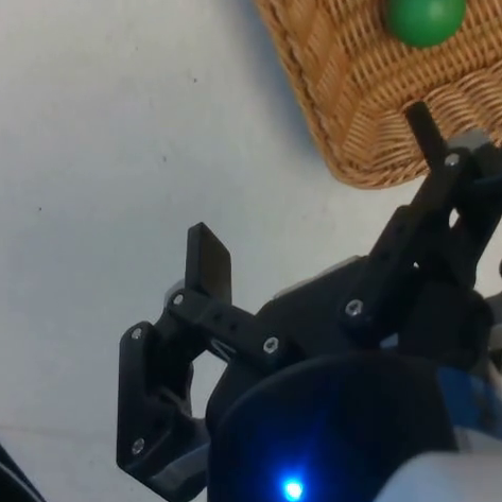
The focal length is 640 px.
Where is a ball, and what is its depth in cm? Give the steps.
Position in the image: (427, 19)
Endpoints: (383, 24), (462, 24)
Size in the image = 462 − 383 = 79 px
Real size ≈ 4.6 cm
Depth = focal length × real size ÷ size in the image = 640 × 4.6 ÷ 79 = 37.3 cm
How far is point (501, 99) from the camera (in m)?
0.414
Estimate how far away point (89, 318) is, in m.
0.600
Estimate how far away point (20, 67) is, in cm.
44.4
